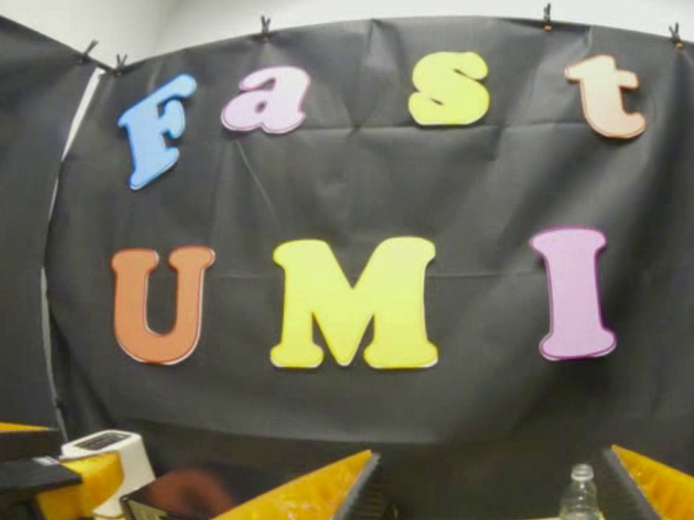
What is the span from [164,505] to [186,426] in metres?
0.434

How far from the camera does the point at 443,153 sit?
0.933 metres

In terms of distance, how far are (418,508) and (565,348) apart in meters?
0.497

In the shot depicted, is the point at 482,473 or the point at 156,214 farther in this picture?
the point at 156,214

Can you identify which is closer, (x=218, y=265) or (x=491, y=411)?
(x=491, y=411)

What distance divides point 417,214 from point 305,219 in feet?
0.826

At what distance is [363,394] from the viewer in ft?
2.786

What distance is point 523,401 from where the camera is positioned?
29.86 inches

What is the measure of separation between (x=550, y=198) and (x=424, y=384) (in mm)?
526

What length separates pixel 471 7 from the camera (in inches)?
41.97

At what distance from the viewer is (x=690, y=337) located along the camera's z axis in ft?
2.214

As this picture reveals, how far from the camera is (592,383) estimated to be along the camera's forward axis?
0.730 meters

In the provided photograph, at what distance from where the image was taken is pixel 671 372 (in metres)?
0.677

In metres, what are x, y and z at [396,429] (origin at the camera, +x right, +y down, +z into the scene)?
(0.083, 0.387, 0.814)

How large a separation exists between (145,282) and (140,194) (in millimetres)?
271

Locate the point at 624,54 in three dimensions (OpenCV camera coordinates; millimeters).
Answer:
(701, -680, 887)

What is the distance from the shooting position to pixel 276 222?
99.0cm

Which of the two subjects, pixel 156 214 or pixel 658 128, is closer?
pixel 658 128

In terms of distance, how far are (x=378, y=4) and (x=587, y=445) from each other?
4.869ft

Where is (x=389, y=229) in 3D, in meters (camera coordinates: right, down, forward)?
(0.090, -0.075, 0.927)

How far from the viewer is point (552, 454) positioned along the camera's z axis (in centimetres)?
71.6
